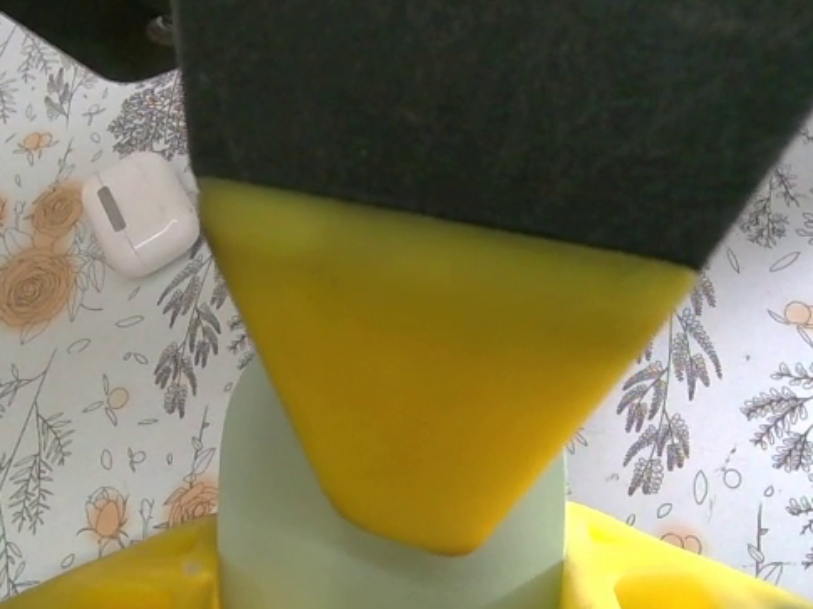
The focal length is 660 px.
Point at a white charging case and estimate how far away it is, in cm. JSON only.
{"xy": [136, 205], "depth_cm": 28.7}
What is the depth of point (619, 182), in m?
0.038
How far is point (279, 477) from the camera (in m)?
0.070
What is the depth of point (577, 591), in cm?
6.6
